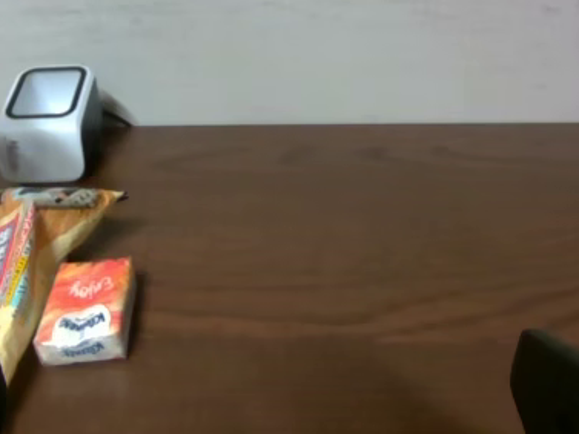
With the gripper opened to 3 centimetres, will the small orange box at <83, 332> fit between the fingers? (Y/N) N.
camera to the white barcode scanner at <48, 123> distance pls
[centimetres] 47.6 centimetres.
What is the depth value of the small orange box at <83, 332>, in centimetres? 29.0 centimetres.
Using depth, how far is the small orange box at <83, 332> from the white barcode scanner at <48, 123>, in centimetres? 25.8 centimetres.
